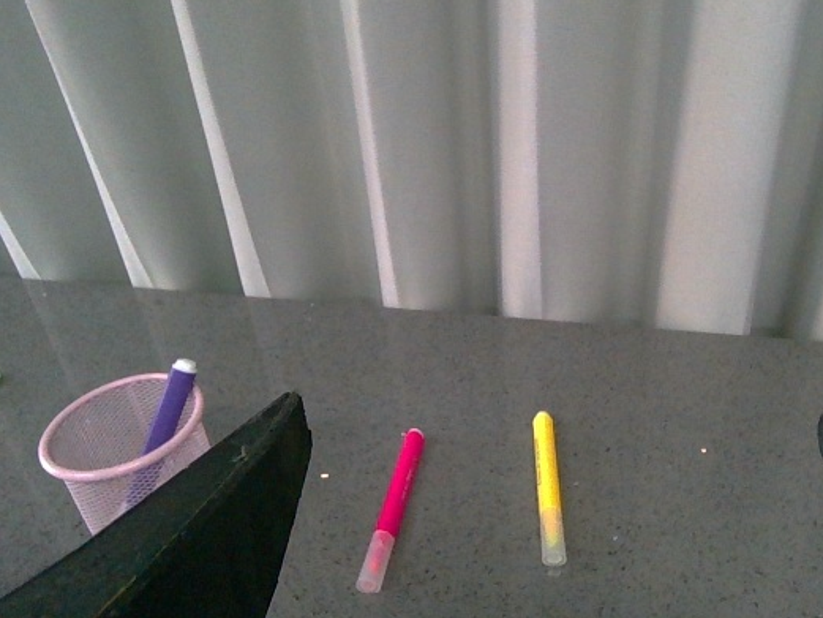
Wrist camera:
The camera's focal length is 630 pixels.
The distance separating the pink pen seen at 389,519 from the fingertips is 0.366 m.
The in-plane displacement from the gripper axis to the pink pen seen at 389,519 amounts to 0.087 m to the left and 0.288 m down.
